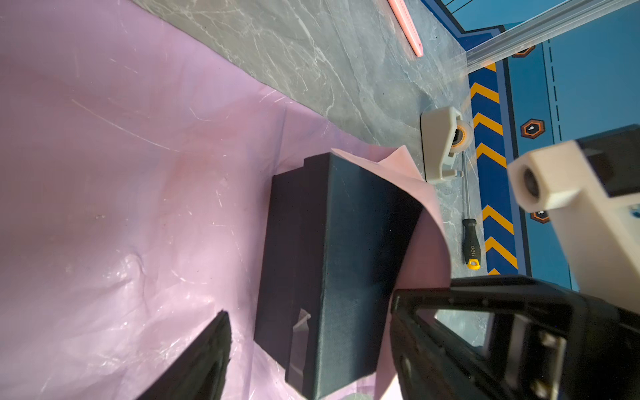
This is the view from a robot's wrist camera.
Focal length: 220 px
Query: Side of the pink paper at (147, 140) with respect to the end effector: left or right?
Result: left
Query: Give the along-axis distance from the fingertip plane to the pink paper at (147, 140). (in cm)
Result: 8.4
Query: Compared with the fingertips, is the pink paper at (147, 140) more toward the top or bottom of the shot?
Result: top
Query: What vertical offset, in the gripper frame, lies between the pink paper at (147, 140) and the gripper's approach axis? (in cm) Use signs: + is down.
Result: -5.3
